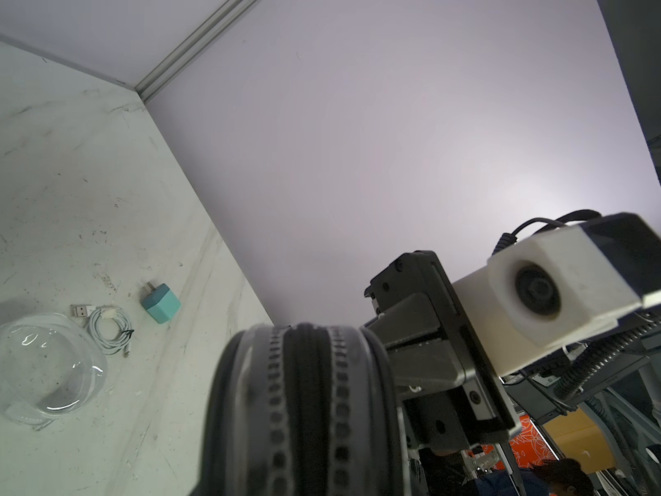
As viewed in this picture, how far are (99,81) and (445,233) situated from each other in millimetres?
855

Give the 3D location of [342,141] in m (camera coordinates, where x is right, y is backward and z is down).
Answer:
(0.027, -0.704, -0.251)

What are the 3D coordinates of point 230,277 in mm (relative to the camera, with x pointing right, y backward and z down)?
(-249, -672, 68)

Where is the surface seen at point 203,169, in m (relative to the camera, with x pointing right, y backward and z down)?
(-0.352, -0.742, -0.202)

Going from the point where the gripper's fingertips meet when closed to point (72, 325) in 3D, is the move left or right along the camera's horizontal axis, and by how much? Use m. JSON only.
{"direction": "left", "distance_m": 0.275}

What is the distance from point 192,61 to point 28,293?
2.052ft

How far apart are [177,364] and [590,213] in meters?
0.50

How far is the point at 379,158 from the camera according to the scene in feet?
2.33

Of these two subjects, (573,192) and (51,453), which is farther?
(573,192)

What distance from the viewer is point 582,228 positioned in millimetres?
107

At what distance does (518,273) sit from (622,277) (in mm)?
28

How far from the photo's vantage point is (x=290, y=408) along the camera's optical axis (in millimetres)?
63

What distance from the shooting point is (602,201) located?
70.0cm

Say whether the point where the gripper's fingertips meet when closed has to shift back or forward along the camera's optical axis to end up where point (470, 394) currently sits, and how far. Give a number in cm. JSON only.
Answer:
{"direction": "forward", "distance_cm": 6.4}

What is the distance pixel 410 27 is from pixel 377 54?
8.2 centimetres

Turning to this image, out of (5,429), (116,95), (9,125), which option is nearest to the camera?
(5,429)

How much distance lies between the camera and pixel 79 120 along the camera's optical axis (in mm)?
457

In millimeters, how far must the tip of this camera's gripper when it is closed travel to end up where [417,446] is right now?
120

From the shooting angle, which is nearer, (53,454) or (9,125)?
(53,454)

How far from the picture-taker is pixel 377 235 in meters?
0.76

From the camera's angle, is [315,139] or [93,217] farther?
[315,139]

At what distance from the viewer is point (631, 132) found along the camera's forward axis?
657mm

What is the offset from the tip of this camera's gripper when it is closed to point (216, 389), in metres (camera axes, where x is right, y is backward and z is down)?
(-0.022, 0.025, -0.015)

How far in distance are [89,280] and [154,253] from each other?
131 mm

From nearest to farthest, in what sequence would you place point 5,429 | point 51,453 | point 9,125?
point 5,429
point 51,453
point 9,125

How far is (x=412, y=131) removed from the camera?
68.8 centimetres

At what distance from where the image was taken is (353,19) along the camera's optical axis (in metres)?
0.64
